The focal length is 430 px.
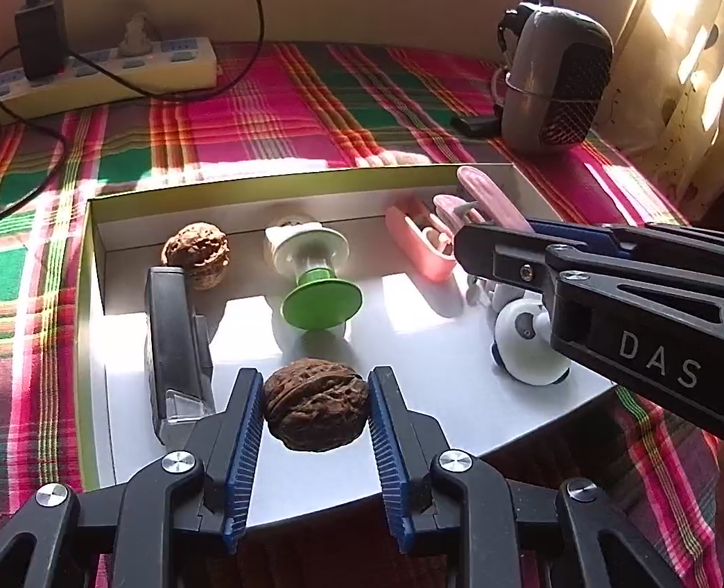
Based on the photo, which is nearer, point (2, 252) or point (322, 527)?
point (322, 527)

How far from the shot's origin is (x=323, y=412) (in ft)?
0.349

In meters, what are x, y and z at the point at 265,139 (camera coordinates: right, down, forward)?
(-0.065, -0.107, 0.279)

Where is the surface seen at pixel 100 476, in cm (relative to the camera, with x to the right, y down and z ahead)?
(-8.2, 6.1, 11.1)

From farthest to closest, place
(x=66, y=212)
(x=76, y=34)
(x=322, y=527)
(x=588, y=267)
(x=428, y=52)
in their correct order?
1. (x=428, y=52)
2. (x=76, y=34)
3. (x=66, y=212)
4. (x=322, y=527)
5. (x=588, y=267)

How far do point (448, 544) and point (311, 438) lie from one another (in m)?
0.049

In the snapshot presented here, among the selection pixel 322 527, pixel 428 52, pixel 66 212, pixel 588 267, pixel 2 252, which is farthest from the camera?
pixel 428 52

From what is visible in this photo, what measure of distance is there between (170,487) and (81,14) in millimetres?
468

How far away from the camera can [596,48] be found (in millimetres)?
273

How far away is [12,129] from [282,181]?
0.257 m

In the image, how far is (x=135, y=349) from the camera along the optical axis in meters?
0.159

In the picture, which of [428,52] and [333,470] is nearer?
[333,470]

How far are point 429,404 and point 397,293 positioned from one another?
0.192ft

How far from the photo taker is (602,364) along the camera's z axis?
0.083 meters

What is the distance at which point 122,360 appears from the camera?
6.07 inches

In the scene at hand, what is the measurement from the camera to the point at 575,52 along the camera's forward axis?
265mm

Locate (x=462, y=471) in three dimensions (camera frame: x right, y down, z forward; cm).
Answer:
(2.1, 3.5, 7.9)

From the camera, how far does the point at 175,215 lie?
18.7cm

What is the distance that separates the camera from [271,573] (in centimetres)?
12.1

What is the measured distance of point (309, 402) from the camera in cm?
10.7

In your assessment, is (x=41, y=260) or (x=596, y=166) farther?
(x=596, y=166)

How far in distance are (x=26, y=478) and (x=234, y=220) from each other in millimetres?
154

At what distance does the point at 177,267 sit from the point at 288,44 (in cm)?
37.0
